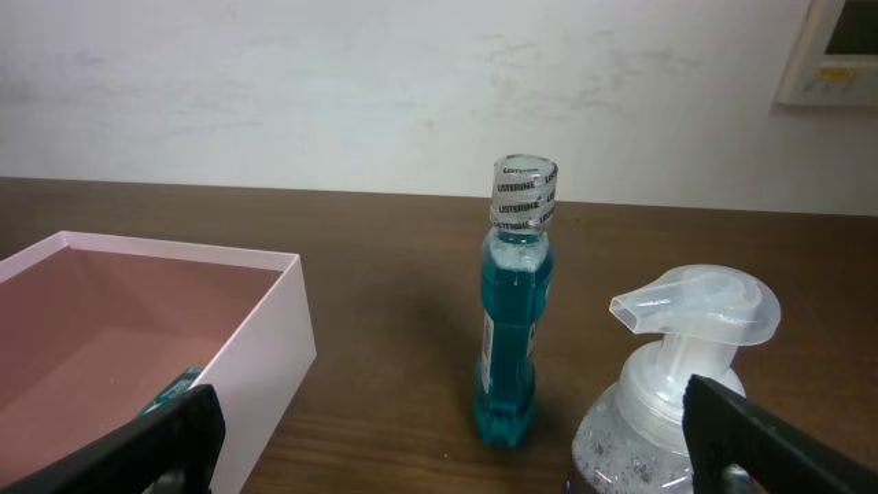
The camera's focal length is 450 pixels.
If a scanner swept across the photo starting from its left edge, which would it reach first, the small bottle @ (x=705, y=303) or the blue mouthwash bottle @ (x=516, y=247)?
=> the blue mouthwash bottle
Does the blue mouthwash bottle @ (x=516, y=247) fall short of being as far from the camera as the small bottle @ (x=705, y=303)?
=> no
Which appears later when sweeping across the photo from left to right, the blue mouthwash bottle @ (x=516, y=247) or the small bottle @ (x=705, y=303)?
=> the small bottle
